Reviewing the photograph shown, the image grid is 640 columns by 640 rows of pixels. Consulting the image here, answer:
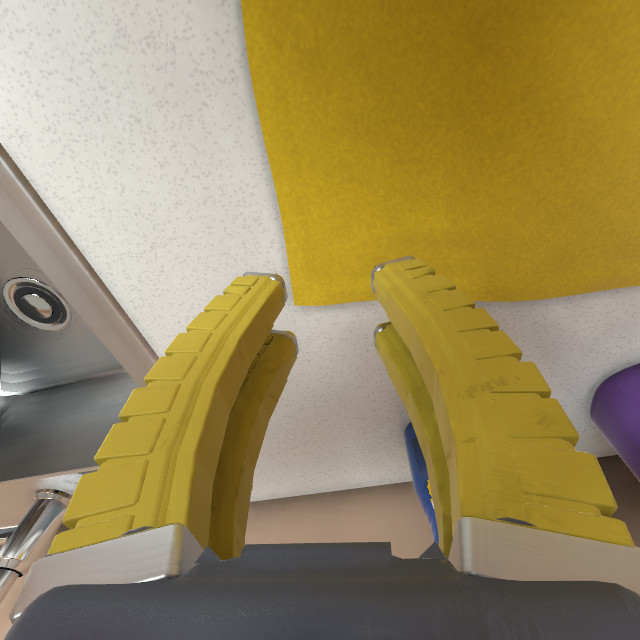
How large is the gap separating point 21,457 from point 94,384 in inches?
4.99

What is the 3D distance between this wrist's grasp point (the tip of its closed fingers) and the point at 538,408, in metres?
0.090

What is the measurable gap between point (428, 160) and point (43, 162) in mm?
239

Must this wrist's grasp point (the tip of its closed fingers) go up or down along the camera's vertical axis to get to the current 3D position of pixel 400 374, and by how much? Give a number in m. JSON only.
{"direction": "down", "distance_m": 0.022}

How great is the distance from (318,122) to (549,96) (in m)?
0.125

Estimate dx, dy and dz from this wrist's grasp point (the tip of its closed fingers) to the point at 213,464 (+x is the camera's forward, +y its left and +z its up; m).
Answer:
(-0.066, 0.031, -0.037)

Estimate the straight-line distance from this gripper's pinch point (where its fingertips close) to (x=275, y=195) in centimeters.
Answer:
11.2

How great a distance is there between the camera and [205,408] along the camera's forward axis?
0.270ft

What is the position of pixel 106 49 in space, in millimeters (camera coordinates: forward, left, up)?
(177, 113, 144)

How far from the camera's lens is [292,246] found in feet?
0.759

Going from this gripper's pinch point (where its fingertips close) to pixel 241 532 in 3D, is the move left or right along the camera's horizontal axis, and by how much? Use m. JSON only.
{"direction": "left", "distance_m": 0.027}

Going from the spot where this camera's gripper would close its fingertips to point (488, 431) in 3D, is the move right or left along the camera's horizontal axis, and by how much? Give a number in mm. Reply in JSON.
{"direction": "right", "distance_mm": 28}

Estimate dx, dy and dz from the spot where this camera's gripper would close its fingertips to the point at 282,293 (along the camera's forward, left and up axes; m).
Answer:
(-0.010, 0.021, 0.009)

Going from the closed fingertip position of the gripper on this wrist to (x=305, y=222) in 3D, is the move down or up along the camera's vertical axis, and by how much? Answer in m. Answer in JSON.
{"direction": "up", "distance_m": 0.063}

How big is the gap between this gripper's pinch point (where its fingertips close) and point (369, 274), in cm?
10.6

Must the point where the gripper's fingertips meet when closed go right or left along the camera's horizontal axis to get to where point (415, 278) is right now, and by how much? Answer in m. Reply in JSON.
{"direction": "right", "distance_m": 0.029}

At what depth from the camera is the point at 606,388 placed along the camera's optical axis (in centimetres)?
29.0

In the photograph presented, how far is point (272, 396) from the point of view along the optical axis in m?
0.132

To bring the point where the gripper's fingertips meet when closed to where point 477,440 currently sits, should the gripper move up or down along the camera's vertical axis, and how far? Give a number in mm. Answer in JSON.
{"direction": "down", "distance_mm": 26}

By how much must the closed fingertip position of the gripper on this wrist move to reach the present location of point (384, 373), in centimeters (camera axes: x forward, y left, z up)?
(15.6, -5.3, -5.0)
